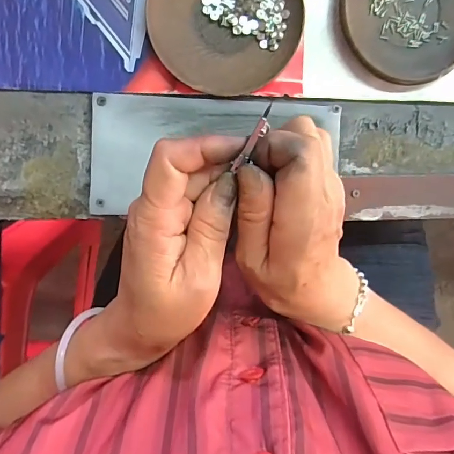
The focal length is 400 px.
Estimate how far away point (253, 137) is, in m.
0.197
